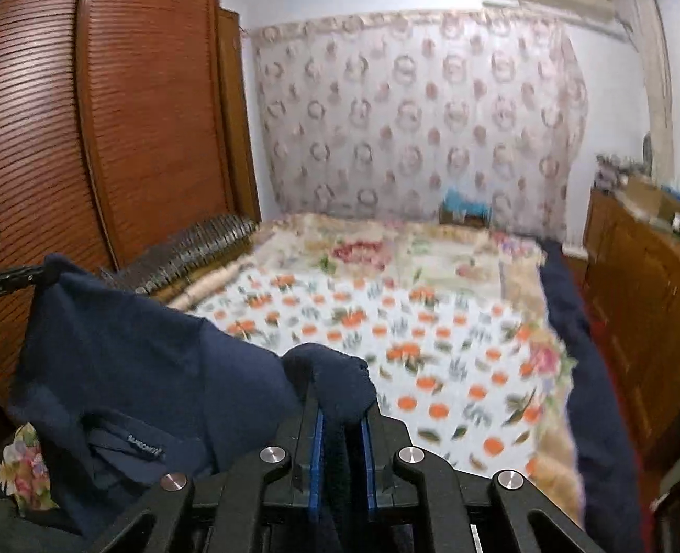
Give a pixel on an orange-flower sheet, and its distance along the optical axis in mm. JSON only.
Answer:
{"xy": [422, 342], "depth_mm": 374}

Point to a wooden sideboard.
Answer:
(657, 310)

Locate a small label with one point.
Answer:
[141, 444]

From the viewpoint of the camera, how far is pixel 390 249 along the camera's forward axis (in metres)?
1.202

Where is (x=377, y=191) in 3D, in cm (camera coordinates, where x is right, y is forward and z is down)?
(25.5, 217.0, -58.4)

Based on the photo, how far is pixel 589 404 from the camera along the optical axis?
458 millimetres

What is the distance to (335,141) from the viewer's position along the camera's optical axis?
211.0 cm

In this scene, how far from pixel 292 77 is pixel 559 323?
2.180 metres

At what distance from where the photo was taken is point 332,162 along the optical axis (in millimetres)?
2181

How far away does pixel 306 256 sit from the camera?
1.217 metres

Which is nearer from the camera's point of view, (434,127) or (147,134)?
(147,134)

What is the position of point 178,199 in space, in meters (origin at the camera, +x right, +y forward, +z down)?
(-0.637, 1.152, -0.316)

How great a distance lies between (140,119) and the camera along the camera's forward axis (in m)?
0.891

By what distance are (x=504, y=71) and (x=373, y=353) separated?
2027 mm

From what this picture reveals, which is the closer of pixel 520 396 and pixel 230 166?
pixel 520 396

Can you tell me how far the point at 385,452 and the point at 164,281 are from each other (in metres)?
0.477

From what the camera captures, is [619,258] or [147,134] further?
[619,258]

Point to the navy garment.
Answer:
(134, 362)

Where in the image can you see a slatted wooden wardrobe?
[81, 127]

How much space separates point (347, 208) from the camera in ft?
7.522

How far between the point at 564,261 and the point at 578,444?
2.898 ft

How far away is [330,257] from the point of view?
1.176 meters
